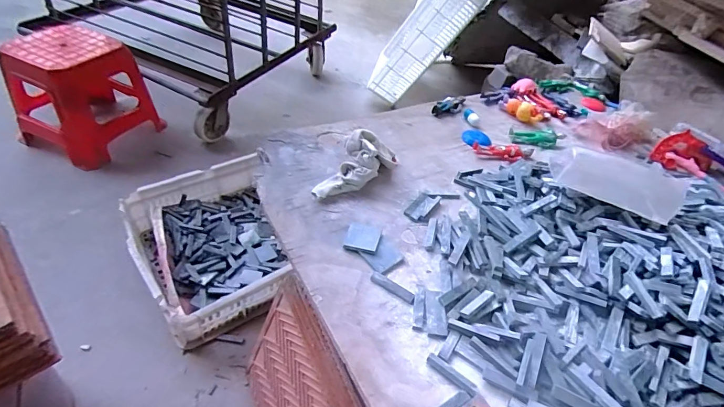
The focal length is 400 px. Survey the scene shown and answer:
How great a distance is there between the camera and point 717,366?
1.572 feet

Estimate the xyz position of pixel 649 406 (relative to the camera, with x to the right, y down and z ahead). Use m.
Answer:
(0.335, 0.235, 0.456)

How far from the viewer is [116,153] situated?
118.5cm

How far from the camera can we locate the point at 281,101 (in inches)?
61.36

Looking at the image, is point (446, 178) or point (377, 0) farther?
point (377, 0)

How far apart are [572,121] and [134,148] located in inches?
47.37

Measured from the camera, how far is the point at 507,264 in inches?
22.97

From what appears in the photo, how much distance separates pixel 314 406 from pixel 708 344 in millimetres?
570

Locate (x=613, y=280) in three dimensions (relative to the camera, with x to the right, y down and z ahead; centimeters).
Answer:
(34.4, 10.6, 53.6)

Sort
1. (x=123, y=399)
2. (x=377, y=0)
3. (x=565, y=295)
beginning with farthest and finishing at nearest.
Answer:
(x=377, y=0) > (x=123, y=399) > (x=565, y=295)

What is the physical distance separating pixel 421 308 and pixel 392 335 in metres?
0.055

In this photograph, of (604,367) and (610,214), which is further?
(610,214)

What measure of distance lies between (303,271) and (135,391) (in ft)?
1.887

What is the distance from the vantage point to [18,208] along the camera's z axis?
3.664 ft

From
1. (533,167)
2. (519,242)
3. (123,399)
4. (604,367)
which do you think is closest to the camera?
(604,367)

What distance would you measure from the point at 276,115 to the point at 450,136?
0.886 metres

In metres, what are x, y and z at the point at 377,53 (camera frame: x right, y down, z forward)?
(0.079, -0.734, 1.942)

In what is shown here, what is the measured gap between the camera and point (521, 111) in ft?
2.978

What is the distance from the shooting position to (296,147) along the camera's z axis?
726 mm

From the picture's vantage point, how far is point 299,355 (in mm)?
732

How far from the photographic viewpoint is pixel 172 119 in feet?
4.273

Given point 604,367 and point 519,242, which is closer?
point 604,367

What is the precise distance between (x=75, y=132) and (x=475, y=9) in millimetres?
1265
